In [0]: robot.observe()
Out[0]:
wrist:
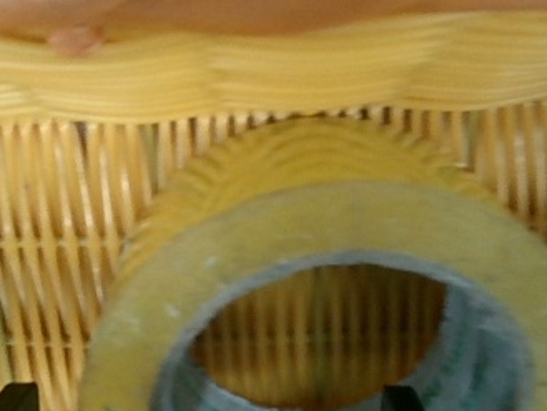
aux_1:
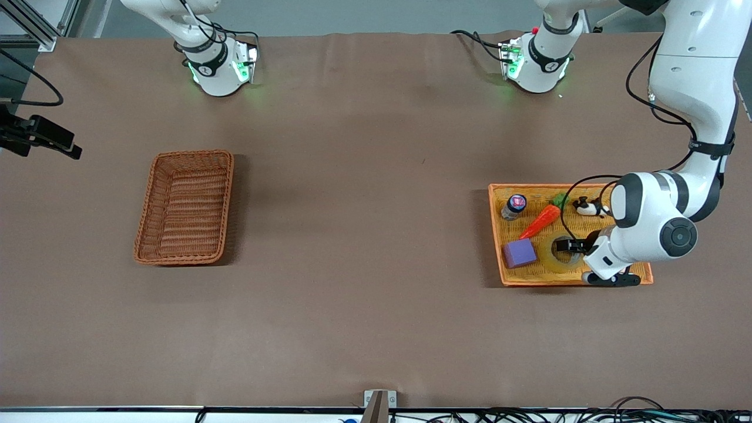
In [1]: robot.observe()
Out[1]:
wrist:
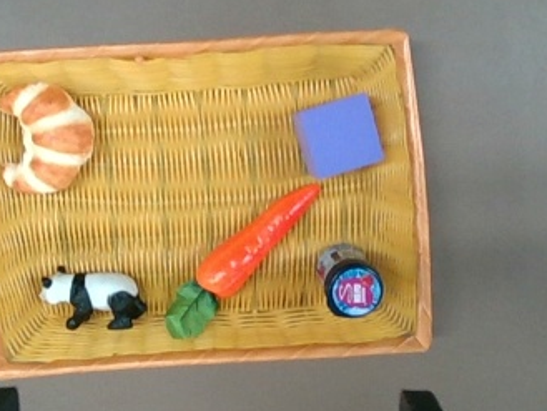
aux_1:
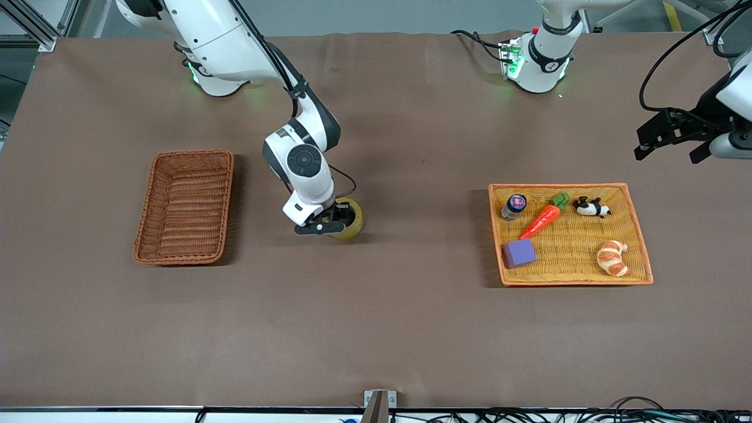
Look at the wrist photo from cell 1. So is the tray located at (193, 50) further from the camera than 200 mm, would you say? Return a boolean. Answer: true
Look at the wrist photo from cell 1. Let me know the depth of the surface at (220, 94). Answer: 604 mm
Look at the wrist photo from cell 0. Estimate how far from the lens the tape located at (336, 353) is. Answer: 194 mm
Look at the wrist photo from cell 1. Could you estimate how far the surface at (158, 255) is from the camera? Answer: 619 mm
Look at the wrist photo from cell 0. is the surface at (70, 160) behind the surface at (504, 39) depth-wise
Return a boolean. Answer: true
